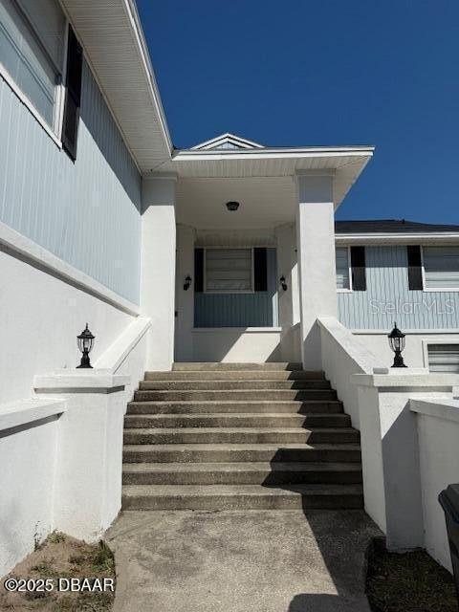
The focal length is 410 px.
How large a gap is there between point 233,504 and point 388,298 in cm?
768

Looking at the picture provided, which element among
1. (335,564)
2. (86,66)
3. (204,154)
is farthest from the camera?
(204,154)

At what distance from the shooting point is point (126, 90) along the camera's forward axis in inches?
198

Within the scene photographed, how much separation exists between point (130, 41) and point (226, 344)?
19.0 feet

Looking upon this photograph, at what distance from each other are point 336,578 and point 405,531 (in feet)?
2.51

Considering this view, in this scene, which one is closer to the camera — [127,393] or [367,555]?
[367,555]

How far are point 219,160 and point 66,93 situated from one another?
2845 mm

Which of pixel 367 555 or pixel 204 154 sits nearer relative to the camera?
pixel 367 555

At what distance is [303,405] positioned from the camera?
16.5 ft

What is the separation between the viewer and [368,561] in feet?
9.13

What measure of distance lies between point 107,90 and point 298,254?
360cm

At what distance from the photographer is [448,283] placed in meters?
10.1

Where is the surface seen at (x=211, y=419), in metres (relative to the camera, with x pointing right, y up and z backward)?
(-0.20, -1.29, -4.65)

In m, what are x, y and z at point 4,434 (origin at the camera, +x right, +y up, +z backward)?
(-1.39, -0.79, -2.52)

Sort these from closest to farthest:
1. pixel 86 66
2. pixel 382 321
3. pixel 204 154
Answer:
1. pixel 86 66
2. pixel 204 154
3. pixel 382 321

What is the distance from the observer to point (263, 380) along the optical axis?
5527 millimetres

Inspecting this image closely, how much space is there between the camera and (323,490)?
365 centimetres

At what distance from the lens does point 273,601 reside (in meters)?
2.32

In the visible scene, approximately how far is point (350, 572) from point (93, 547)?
177 centimetres

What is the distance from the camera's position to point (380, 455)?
10.3 feet

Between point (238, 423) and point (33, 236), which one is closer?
point (33, 236)

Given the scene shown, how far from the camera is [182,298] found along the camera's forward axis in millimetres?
8773

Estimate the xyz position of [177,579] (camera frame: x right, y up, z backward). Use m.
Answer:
(-0.32, -1.69, -2.53)
